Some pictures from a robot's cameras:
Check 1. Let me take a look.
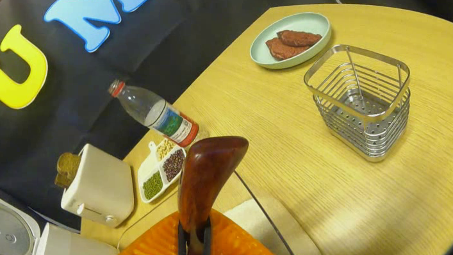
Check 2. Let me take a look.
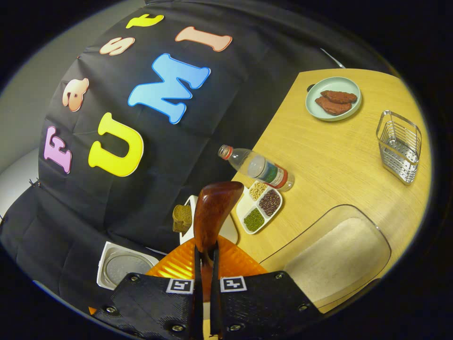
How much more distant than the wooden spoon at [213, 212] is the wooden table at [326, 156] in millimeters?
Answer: 244 millimeters
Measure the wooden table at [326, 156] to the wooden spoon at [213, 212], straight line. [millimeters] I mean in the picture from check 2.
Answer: 376 millimeters
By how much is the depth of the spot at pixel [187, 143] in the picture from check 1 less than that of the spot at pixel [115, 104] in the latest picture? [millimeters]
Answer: 141 millimeters
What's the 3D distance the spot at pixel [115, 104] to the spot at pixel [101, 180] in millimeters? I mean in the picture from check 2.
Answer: 505 millimeters
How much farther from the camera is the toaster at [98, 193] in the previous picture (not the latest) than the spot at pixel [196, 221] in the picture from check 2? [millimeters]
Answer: 287 millimeters
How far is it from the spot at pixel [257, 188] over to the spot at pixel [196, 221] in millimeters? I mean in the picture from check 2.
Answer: 441 millimeters
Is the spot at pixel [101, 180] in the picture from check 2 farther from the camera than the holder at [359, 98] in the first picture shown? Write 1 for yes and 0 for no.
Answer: 1
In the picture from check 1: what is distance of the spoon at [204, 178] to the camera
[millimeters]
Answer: 92 millimeters
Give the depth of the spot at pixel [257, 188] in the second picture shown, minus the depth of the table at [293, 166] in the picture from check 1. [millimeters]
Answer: 238 millimeters
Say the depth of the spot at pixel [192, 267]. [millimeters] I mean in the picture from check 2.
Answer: 81 millimeters
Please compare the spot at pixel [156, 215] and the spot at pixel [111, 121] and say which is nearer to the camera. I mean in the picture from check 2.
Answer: the spot at pixel [111, 121]
